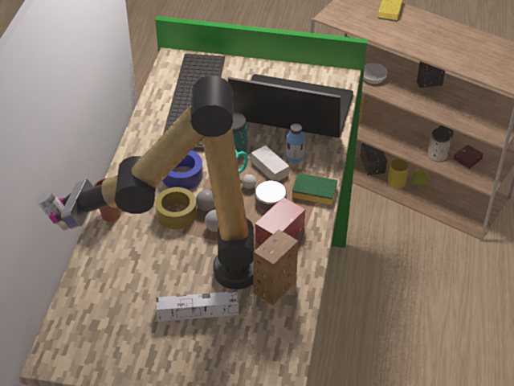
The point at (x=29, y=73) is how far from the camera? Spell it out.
Two hundred twenty-two centimetres.
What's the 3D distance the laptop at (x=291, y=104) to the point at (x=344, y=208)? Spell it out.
Eighty-five centimetres.
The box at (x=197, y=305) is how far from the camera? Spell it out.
Two hundred nineteen centimetres.
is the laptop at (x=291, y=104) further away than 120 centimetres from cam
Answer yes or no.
Yes.
